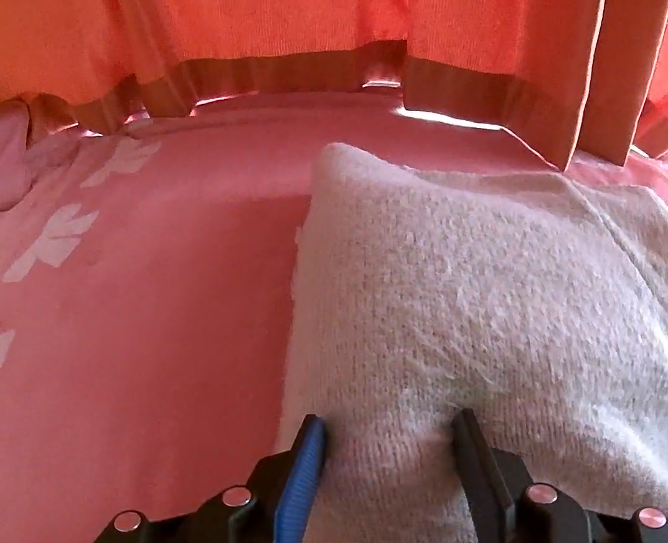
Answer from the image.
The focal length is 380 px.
Give the depth of the spot at (x=616, y=502) relative to the camera. 96mm
what is distance of the pink bedspread at pixel (x=151, y=319) to the camera 222mm
Which is more close to camera, the folded white fuzzy knit garment at pixel (x=500, y=319) or the spot at (x=286, y=223)? the folded white fuzzy knit garment at pixel (x=500, y=319)
